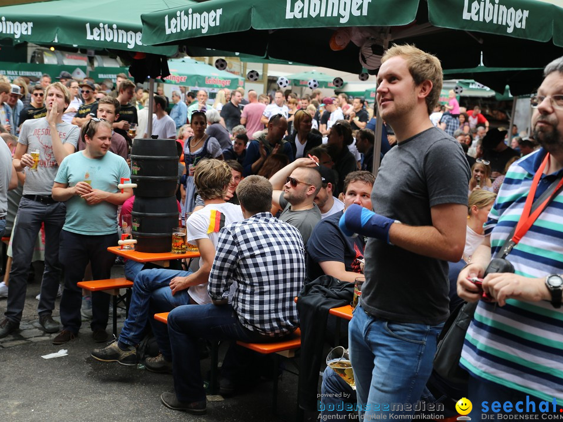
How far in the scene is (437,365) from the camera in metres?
2.31

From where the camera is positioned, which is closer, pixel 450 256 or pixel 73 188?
pixel 450 256

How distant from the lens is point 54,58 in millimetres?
20891

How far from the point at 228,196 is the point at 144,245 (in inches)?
39.4

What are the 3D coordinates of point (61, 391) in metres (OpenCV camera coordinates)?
(-1.66, 1.37, 4.69)

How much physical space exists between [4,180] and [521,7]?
177 inches

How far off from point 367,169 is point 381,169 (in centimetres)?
625

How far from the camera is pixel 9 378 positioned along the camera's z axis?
491cm

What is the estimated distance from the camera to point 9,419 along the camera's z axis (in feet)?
13.9

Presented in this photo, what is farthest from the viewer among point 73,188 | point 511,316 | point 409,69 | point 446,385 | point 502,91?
point 502,91

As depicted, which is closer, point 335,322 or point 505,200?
point 505,200

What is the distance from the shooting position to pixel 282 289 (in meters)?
4.16

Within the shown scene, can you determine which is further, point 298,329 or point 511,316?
point 298,329

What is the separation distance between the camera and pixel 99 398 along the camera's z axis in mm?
4615

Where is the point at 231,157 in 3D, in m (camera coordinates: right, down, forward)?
(-0.73, -0.77, 9.06)

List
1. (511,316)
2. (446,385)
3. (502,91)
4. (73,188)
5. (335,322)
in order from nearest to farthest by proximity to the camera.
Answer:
(511,316) → (446,385) → (335,322) → (73,188) → (502,91)

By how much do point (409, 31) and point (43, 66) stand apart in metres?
13.0

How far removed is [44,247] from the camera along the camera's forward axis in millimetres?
6300

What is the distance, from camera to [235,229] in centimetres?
411

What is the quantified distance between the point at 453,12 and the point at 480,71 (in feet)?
20.5

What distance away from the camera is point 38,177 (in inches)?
237

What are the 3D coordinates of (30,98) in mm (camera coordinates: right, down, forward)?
(-5364, -2410, 13265)

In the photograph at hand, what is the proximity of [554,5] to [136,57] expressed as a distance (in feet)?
16.9
